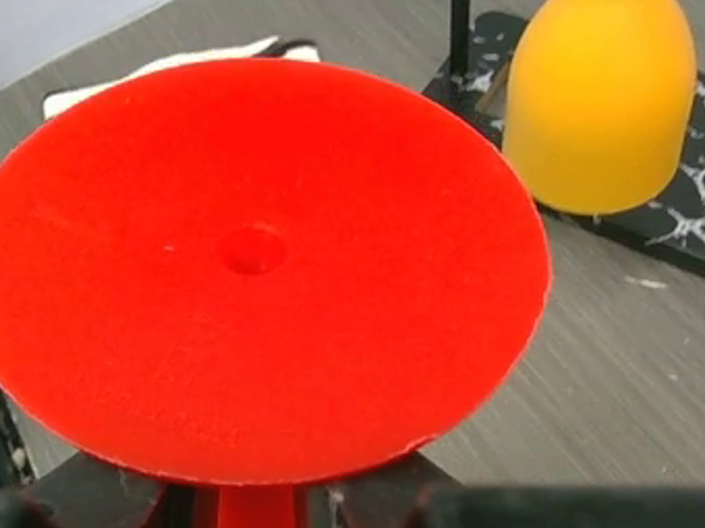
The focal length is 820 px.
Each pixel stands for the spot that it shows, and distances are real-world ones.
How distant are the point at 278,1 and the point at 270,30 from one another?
0.111ft

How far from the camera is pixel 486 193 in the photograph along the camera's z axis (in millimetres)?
111

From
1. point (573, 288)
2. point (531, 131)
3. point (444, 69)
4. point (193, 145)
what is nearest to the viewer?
point (193, 145)

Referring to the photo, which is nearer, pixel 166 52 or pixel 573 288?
pixel 573 288

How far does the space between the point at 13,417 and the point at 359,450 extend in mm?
470

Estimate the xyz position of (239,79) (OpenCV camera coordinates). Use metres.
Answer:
(-0.017, -0.028, 0.123)

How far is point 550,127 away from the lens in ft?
1.19

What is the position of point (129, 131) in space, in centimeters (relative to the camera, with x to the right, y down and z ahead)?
(-3.2, -1.9, 11.6)

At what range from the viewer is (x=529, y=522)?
0.03m

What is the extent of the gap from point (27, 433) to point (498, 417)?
0.934 feet

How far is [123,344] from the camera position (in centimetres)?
9.2

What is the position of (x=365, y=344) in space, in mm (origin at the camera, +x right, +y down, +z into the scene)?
(1, 9, 95)

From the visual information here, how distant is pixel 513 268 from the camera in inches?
4.06

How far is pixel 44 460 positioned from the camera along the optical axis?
0.48 m

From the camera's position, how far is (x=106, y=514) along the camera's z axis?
6.9cm

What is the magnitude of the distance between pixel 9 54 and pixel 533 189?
51.5 centimetres

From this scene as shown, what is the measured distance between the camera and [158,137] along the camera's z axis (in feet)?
0.38

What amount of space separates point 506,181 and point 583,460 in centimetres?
37.5

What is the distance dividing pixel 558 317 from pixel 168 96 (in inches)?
16.18

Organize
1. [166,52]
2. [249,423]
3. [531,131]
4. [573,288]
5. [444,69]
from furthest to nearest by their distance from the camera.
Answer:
1. [166,52]
2. [444,69]
3. [573,288]
4. [531,131]
5. [249,423]

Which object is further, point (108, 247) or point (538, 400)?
point (538, 400)

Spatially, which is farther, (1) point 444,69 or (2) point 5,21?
(2) point 5,21

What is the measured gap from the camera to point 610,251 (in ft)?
1.71
